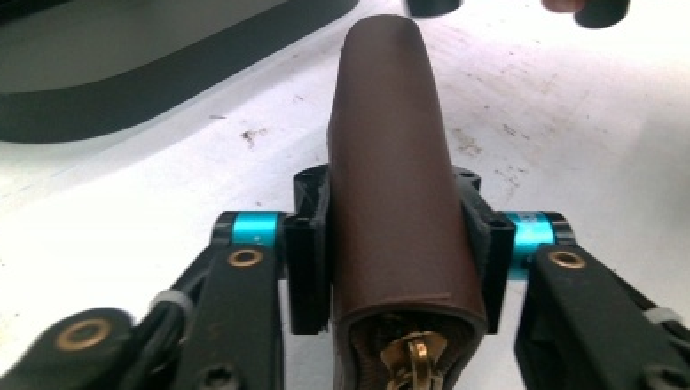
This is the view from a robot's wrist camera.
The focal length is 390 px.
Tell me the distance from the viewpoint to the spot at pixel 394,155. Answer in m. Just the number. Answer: 0.093
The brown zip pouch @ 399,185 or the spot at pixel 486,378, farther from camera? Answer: spot at pixel 486,378
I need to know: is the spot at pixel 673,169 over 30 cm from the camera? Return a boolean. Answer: false
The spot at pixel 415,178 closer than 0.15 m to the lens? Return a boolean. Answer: true
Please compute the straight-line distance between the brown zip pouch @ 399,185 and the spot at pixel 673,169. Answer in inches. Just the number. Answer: 8.4
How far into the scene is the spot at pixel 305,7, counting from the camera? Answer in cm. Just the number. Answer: 24.4
